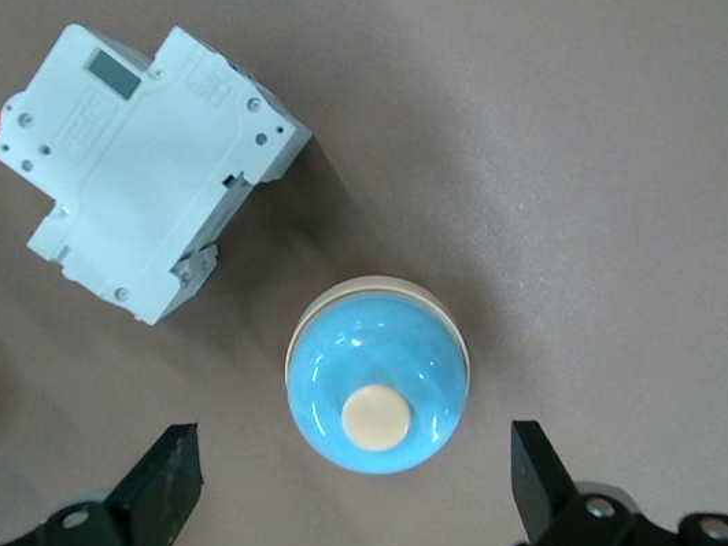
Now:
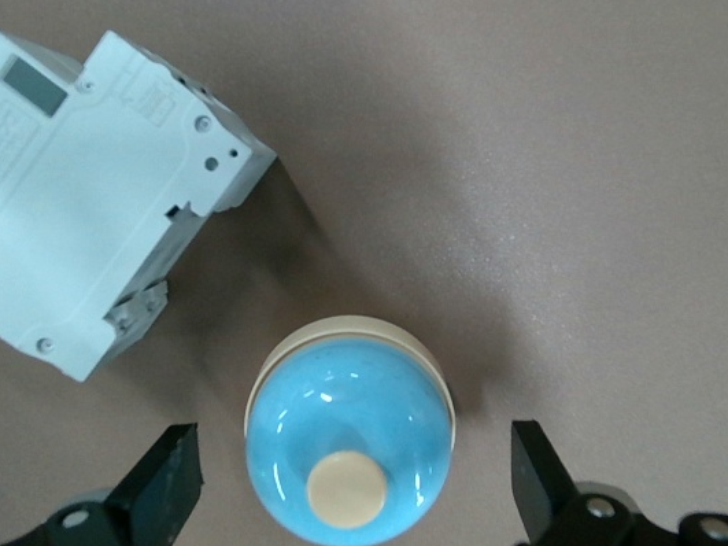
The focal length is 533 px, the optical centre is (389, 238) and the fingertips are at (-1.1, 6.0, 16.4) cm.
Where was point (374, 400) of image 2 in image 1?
[399, 345]
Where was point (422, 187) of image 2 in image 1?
[441, 161]
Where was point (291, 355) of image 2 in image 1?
[325, 309]
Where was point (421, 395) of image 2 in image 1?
[439, 342]
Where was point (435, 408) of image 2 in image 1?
[451, 353]
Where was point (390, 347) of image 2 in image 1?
[411, 302]
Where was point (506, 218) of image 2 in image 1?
[516, 189]
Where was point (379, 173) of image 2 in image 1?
[402, 149]
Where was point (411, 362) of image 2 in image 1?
[431, 315]
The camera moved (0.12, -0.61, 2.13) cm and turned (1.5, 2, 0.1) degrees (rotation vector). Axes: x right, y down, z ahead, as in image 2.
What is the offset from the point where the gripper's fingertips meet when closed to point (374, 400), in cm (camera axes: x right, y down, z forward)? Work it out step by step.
Match in image 1: (399, 345)
Lens distortion: small
Without the rotation = (399, 345) rotated by (-1.5, -2, -0.1) degrees = (381, 360)
Parallax in y = 360 - 400 = -40 px
Pixels from centre = 360 - 238 = 122 px
Depth = (focal length * move down - pixels from centre * move ahead) / parallax = (533 * (-0.61) - 122 * 2.13) / (-40) = (-325.13 - 259.86) / (-40) = -584.99 / (-40) = 14.6 cm
Right of the camera = (x - centre x) * depth / focal length = (374 - 389) * 14.6 / 533 = -0.4 cm
Down from the camera = (y - centre y) * depth / focal length = (400 - 238) * 14.6 / 533 = 4.4 cm
Offset = (right, down, depth) - fingertips = (-0.4, 4.4, 14.6) - (-1.1, 6.0, 16.4) = (0.7, -1.6, -1.8) cm
Is that point where the fingertips would close? maybe
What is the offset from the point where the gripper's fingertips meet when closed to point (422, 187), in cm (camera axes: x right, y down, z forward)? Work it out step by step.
Match in image 1: (441, 161)
Lens distortion: small
Without the rotation = (441, 161) rotated by (-1.5, -2, -0.1) degrees = (422, 175)
Parallax in y = 175 - 187 = -12 px
Pixels from centre = 175 - 238 = -63 px
Depth = (focal length * move down - pixels from centre * move ahead) / parallax = (533 * (-0.61) - (-63) * 2.13) / (-12) = (-325.13 - (-134.19)) / (-12) = -190.94 / (-12) = 15.9 cm
Right of the camera = (x - centre x) * depth / focal length = (422 - 389) * 15.9 / 533 = 1.0 cm
Down from the camera = (y - centre y) * depth / focal length = (187 - 238) * 15.9 / 533 = -1.5 cm
Offset = (right, down, depth) - fingertips = (1.0, -1.5, 15.9) - (-1.1, 6.0, 16.4) = (2.1, -7.5, -0.5) cm
Is that point where the fingertips would close? no
